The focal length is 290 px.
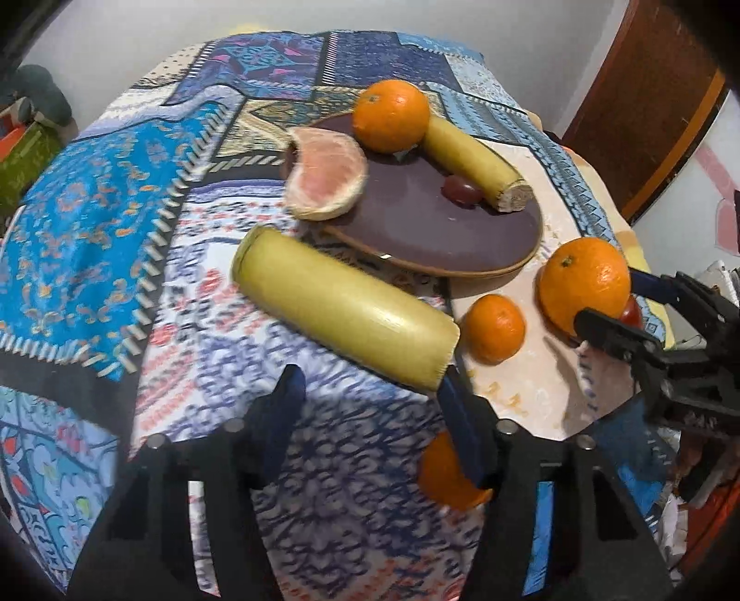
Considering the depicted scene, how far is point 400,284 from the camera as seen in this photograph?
0.16 m

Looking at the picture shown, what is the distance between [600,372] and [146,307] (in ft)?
0.98

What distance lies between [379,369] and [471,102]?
0.40m

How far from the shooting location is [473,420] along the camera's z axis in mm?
80

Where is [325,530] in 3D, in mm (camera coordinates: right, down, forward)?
(-19, 97, 88)

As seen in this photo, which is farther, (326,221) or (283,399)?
(326,221)

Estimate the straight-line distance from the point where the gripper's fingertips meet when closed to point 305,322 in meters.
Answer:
0.04

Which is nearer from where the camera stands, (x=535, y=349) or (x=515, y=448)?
(x=515, y=448)

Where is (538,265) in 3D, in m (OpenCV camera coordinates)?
(0.123, -0.024, 0.184)

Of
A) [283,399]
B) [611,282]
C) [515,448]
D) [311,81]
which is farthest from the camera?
[311,81]

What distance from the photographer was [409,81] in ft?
1.01

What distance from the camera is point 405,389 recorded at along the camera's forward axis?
12.8 centimetres

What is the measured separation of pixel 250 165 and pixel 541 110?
2151mm

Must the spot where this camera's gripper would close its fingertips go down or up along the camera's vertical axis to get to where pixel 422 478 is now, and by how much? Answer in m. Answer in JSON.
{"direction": "down", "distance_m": 0.037}

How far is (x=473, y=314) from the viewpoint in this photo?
13.1cm

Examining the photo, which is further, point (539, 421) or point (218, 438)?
point (539, 421)

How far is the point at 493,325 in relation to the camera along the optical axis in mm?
124

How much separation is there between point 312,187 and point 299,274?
46mm

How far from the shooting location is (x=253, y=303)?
13.6 centimetres

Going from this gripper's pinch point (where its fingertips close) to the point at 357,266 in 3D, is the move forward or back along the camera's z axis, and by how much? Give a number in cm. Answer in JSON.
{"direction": "forward", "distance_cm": 2.6}

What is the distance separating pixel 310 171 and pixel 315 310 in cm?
7.3

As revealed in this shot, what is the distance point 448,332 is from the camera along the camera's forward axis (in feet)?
0.39

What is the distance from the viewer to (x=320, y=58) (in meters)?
0.32

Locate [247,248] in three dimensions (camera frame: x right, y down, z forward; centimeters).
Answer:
(-5.8, -2.3, 12.3)

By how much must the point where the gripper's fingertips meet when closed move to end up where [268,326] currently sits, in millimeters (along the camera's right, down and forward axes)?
(-50, -21, 3)

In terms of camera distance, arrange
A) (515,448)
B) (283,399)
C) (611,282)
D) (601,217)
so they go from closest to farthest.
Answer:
(515,448) < (283,399) < (611,282) < (601,217)

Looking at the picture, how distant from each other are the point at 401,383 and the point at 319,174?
0.370 ft
